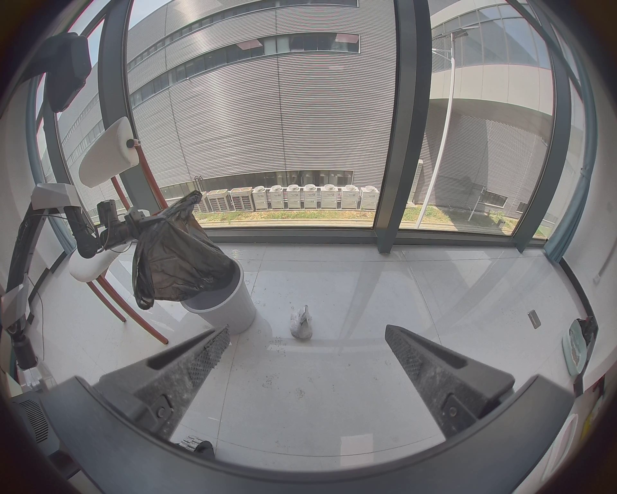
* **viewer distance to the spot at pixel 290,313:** 64 cm
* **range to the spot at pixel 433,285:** 71 cm
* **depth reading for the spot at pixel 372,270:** 80 cm
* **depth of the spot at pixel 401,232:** 94 cm
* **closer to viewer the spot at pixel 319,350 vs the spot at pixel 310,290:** the spot at pixel 319,350
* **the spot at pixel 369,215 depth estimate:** 92 cm
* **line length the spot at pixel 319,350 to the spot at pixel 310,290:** 26 cm
